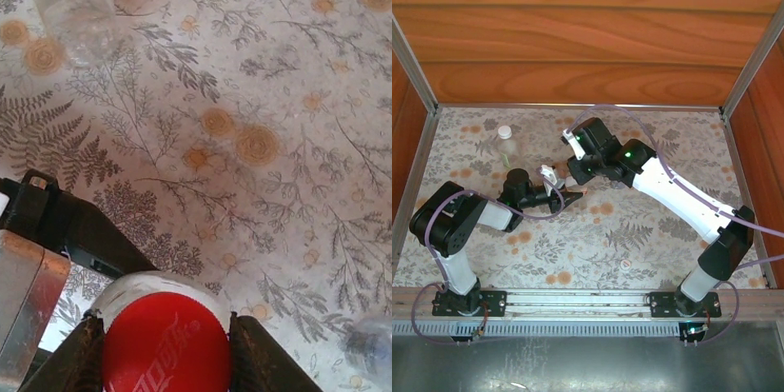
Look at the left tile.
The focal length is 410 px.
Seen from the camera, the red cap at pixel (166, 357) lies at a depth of 3.5 inches.
